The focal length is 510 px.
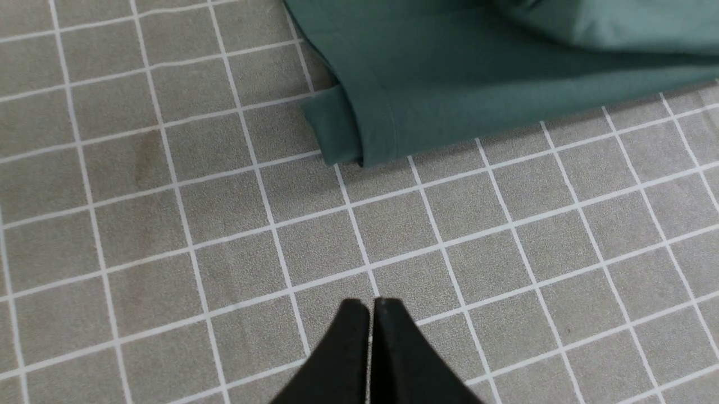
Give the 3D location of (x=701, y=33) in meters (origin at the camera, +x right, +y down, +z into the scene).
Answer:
(0.214, -0.110, 0.320)

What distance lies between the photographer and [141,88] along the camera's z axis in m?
0.313

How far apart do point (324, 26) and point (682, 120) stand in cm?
25.6

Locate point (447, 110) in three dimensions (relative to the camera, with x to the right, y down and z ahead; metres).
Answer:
(0.051, -0.058, 0.302)

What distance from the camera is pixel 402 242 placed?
30.7 cm

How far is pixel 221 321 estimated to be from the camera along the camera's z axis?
0.282 m

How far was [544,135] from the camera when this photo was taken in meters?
0.340

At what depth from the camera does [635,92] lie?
34.1 cm

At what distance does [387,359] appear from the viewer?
9.0 centimetres

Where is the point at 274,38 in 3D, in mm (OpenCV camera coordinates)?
(-57, -112, 335)

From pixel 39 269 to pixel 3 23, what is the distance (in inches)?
6.27

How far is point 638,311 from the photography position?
1.029 ft

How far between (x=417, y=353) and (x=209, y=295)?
8.63 inches

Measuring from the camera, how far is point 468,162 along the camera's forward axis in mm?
327

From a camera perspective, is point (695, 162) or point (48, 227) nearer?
point (48, 227)

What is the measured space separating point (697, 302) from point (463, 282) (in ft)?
0.497

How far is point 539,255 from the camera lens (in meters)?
0.316

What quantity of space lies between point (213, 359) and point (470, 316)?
148 mm

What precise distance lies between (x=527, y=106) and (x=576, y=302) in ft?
0.410
